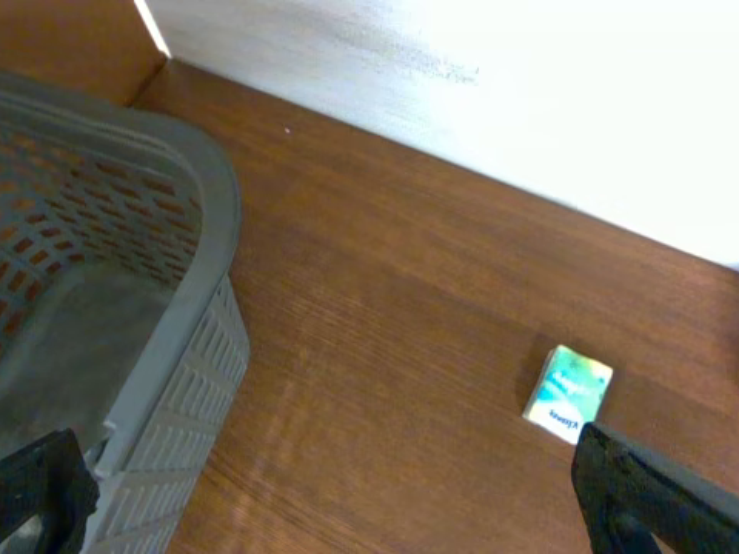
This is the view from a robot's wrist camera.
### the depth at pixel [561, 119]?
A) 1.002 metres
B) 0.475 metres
B

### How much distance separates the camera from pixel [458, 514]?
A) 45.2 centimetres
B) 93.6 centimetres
A

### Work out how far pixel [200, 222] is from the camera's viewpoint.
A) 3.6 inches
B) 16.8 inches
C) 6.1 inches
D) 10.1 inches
D

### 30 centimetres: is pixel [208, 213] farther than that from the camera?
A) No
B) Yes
A

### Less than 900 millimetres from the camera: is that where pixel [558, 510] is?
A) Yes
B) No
A

